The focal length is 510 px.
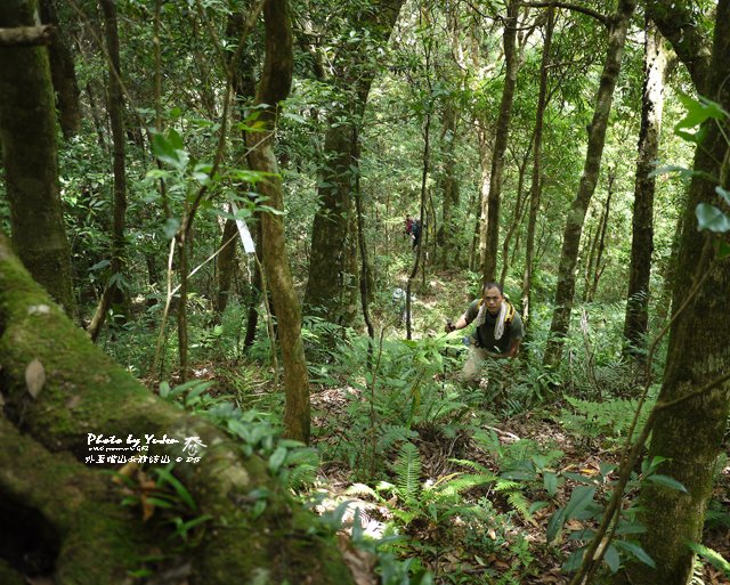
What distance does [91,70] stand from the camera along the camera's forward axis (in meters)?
9.14

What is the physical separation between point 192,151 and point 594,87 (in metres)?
10.5

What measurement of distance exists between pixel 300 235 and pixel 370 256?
376 cm

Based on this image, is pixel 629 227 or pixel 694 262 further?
pixel 629 227

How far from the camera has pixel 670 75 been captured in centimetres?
1053

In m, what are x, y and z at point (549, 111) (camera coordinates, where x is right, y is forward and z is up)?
(4.36, 12.05, 4.30)

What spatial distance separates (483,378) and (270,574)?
6902mm

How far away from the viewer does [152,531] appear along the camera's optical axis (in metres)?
1.34

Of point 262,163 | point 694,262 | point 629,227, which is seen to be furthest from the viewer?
point 629,227

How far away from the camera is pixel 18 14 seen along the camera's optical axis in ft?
8.21

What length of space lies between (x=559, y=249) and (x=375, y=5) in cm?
1877

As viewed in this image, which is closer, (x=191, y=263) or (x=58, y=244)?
(x=58, y=244)

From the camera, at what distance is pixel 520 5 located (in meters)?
6.29

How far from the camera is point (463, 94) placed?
27.4ft

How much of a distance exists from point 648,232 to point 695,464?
7179 mm

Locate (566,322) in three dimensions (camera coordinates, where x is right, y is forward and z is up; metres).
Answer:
(3.05, 7.72, -0.45)

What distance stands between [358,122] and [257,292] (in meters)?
2.51

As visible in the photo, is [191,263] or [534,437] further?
[191,263]

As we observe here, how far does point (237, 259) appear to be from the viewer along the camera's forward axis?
10.8 metres

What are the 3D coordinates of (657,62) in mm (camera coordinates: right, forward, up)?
(4635, 8062, 3650)

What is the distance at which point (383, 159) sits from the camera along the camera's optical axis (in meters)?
8.81

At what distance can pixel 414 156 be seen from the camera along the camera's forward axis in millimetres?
18203

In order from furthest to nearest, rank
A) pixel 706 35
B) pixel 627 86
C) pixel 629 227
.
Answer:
pixel 629 227 → pixel 627 86 → pixel 706 35
